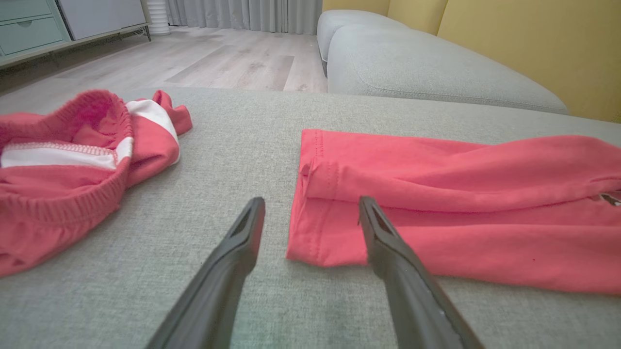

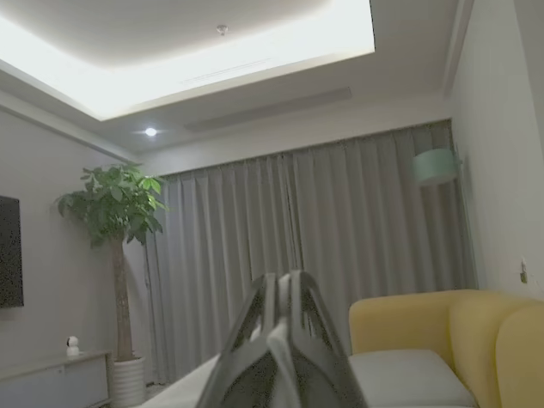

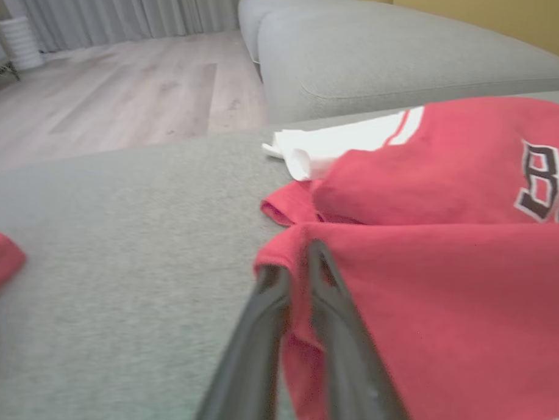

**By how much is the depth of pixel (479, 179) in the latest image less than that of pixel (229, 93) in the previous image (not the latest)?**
131.4 inches

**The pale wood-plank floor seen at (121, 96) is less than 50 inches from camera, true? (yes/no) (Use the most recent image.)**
no

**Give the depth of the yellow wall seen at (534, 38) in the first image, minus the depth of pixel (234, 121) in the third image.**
-22.0 inches

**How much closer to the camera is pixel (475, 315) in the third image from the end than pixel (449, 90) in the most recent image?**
14.0 inches

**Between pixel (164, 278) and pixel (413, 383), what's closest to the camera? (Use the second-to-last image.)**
pixel (413, 383)

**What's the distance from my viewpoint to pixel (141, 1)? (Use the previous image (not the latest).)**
about 101.9 inches

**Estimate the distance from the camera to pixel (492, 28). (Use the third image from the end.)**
about 35.7 inches

